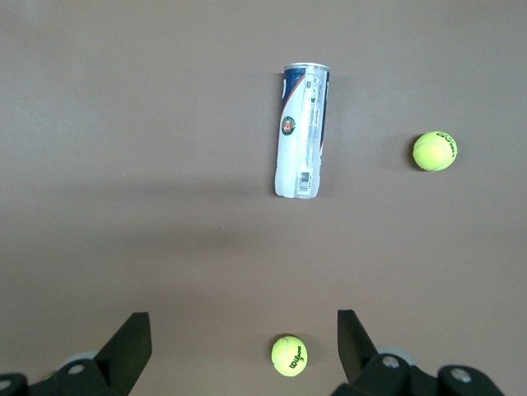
To bring the can near [306, 82] into the middle of the view after focusing on the ball near [434, 148], should I tell the operator to pan right or left?
left
From this camera angle, which side of the can near [306, 82] should you search to find the ball near [434, 148]: left or right?
right
